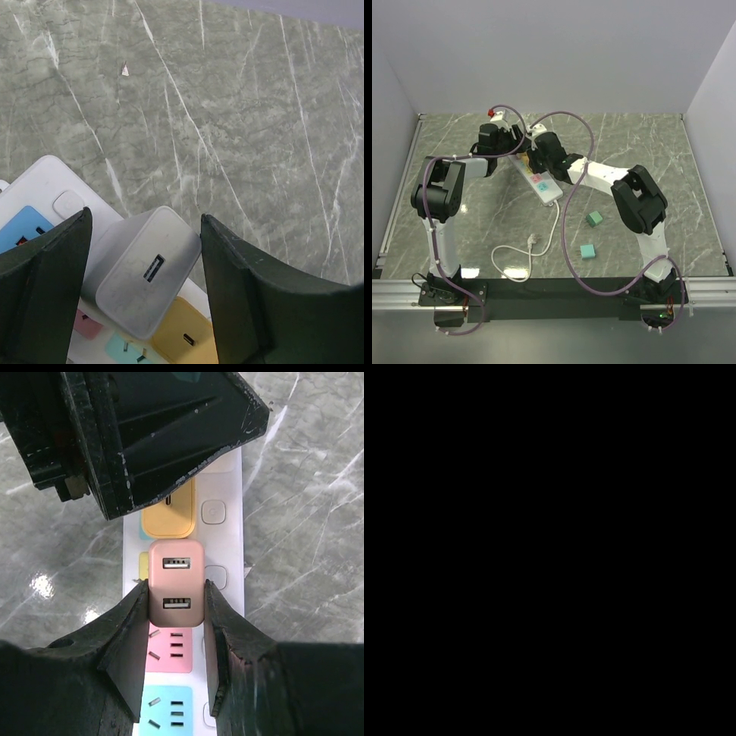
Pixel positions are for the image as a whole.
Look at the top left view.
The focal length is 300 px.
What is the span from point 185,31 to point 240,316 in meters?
0.299

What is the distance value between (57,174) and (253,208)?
7.50 inches

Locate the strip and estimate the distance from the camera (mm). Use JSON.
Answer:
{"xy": [41, 189], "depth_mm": 165}

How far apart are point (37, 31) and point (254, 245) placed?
10.17 inches

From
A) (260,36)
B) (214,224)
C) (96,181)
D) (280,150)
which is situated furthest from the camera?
(260,36)

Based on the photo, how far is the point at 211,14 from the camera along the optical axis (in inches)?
13.39

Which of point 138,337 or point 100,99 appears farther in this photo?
point 100,99

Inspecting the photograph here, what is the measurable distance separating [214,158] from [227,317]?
20.0 cm

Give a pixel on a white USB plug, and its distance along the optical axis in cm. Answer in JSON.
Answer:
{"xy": [139, 277], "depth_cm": 12.5}

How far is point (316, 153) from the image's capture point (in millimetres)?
382

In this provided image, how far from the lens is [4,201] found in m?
0.153

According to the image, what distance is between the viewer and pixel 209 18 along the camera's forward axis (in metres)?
0.337

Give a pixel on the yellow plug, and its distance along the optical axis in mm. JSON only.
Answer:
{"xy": [182, 333], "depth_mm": 151}

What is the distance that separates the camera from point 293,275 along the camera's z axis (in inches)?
3.07

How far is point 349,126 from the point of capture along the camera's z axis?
0.450 meters

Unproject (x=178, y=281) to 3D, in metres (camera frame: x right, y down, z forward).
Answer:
(-0.002, 0.045, 0.134)

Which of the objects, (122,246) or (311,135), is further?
(311,135)

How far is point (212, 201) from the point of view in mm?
269

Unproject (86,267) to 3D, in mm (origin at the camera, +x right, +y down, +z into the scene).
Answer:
(-46, 41, 138)

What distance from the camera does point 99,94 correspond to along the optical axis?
23.4cm
